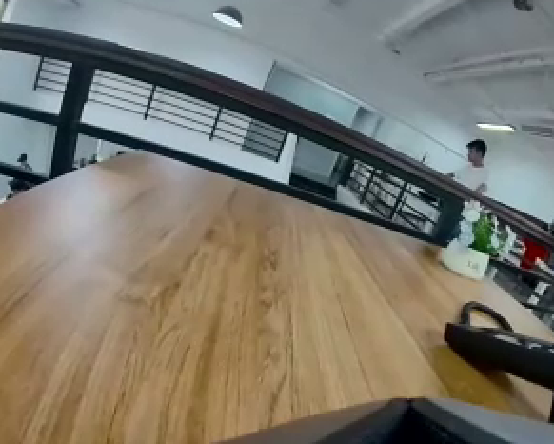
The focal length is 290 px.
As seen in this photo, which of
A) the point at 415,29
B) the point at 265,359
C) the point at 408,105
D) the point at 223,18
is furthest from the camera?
the point at 408,105

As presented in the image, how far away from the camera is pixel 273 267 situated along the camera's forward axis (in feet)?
1.285

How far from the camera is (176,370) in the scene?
0.666ft

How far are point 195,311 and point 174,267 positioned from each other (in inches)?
2.95

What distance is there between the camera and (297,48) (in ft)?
18.269

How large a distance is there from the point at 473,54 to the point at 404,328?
18.360 feet

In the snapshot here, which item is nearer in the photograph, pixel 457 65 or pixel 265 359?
pixel 265 359

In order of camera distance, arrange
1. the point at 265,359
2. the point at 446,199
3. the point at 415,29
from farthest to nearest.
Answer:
the point at 415,29 > the point at 446,199 > the point at 265,359

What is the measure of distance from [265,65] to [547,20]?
16.376 feet

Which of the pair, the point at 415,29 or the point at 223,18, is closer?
the point at 415,29

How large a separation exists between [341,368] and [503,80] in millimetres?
5734

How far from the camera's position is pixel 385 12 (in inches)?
171.01

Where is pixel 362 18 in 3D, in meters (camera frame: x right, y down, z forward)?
(1.322, -3.991, 4.927)

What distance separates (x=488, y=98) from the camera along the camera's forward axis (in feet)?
14.907

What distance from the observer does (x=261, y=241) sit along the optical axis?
0.461m

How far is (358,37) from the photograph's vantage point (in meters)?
5.337

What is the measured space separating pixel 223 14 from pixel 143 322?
627.5 cm

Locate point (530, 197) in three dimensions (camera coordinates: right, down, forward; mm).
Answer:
(4504, -594, 3899)

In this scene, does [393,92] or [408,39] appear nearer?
[408,39]

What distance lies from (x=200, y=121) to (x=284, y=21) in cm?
254.8

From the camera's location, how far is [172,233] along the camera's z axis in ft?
1.306

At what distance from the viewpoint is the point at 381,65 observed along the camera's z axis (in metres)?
5.593

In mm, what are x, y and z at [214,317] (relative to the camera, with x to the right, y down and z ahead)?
(-60, 85, 270)
